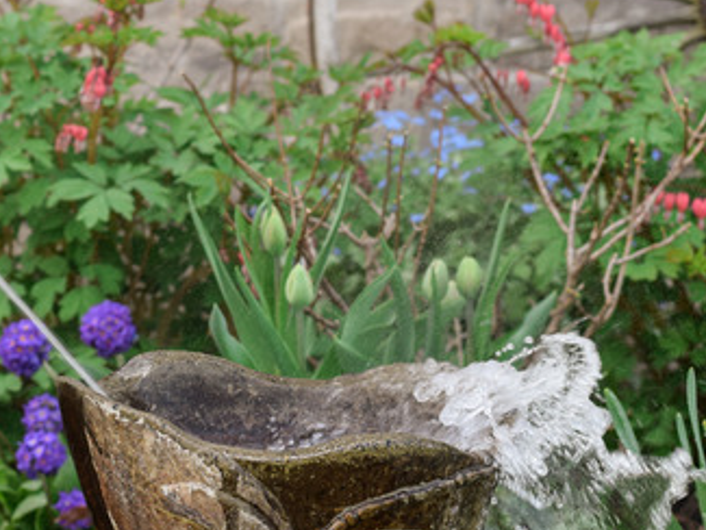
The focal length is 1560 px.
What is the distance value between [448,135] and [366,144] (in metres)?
0.50

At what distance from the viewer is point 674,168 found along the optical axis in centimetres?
240

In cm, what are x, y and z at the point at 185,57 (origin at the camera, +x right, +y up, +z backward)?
(-43, 53, -398)

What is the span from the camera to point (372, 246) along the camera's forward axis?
2.47 m

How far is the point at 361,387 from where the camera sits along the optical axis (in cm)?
166

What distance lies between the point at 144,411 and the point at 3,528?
44.8 inches

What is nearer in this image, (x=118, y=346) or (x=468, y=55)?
(x=118, y=346)

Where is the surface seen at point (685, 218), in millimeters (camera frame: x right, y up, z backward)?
(590, 82, -2877)

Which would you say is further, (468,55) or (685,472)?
(468,55)

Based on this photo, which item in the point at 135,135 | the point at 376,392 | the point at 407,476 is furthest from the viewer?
the point at 135,135

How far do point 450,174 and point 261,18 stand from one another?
1.27 meters

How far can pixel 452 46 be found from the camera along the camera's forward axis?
117 inches

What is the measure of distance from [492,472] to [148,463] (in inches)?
12.4

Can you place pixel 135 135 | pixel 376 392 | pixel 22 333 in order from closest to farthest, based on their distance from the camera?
pixel 376 392, pixel 22 333, pixel 135 135

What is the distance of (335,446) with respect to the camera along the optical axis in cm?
133

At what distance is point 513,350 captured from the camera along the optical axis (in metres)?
2.13

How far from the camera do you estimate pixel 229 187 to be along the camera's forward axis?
2.68 meters

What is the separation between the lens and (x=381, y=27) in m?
4.06

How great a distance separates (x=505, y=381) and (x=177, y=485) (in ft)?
1.31

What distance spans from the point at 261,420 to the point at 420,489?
33 cm

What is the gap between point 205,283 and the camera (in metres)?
2.92

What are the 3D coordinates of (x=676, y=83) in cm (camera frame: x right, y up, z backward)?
(58, 32, -291)

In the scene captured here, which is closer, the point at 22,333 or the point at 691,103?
the point at 22,333
